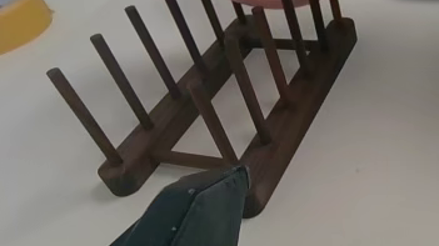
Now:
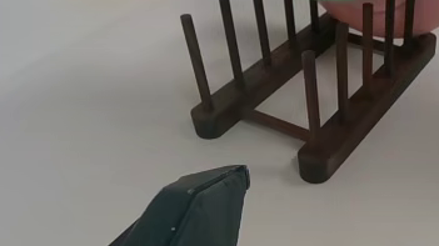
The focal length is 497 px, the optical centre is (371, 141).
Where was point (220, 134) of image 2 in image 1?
[139, 185]
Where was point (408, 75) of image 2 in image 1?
[330, 70]
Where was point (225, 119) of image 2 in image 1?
[141, 168]
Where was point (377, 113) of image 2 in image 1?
[302, 121]
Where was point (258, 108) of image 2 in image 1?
[175, 147]
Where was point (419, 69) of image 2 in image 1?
[342, 60]
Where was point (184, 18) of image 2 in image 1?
[52, 73]
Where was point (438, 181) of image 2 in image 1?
[382, 181]
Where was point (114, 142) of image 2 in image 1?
[22, 226]
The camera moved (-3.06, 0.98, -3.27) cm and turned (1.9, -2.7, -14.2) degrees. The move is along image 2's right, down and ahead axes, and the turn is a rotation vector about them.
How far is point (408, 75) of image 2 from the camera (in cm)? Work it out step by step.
Same point in image 1: (330, 70)
Lens distortion: small
Without the rotation = (330, 70) rotated by (-1.9, 2.7, 14.2) degrees = (370, 82)
Shift in x = 370 - 408 = -38 px
Pixels from centre = 370 - 371 = -1 px
Depth = (focal length × move right - pixels from centre × move ahead) / shift = (497 × (-3.06) - (-1) × (-3.27)) / (-38) = (-1520.82 - 3.27) / (-38) = -1524.09 / (-38) = 40.1 cm
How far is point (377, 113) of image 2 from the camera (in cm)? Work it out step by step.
Same point in image 1: (302, 121)
Lens distortion: small
Without the rotation = (302, 121) rotated by (-1.9, 2.7, 14.2) degrees = (331, 124)
Shift in x = 331 - 377 = -46 px
Pixels from centre = 331 - 371 = -40 px
Depth = (focal length × move right - pixels from centre × move ahead) / shift = (497 × (-3.06) - (-40) × (-3.27)) / (-46) = (-1520.82 - 130.8) / (-46) = -1651.62 / (-46) = 35.9 cm
